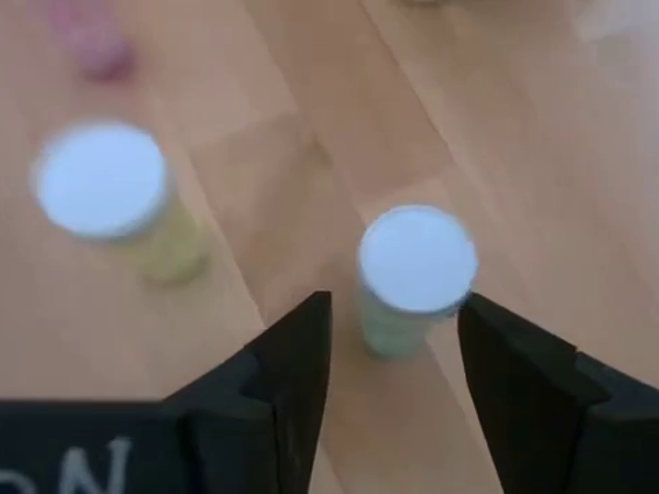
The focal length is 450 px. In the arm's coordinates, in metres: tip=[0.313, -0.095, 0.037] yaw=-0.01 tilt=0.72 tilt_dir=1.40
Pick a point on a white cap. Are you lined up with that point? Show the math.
White cap: pixel (418, 255)
Going straight down, the gripper lands at: (399, 323)
Offset right in the picture ≈ 0.002 m
Offset up in the picture ≈ 0.013 m
Picture right, in the arm's axes = (cos(yaw), sin(yaw)) = (cos(-0.01), sin(-0.01)) = (1.000, -0.010)
Picture up, in the arm's axes = (-sin(yaw), cos(yaw)) = (0.010, 1.000)
Move = offset right · picture right + offset up · picture up = 0.002 · (1.000, -0.010) + 0.013 · (0.010, 1.000) = (0.002, 0.013) m
New position = tip + move = (0.313, -0.095) + (0.002, 0.013) = (0.315, -0.082) m
Length of the move = √(0.002² + 0.013²) = 0.013 m
Lined up (within 0.02 m)? 0.013 < 0.02, so yes
